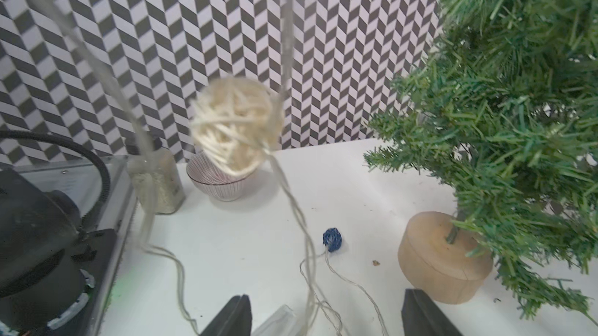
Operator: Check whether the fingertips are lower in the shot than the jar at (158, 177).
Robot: yes
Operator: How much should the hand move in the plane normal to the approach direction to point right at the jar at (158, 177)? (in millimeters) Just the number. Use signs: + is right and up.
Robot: (-201, -90)
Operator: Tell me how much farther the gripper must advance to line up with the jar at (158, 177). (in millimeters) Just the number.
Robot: 243
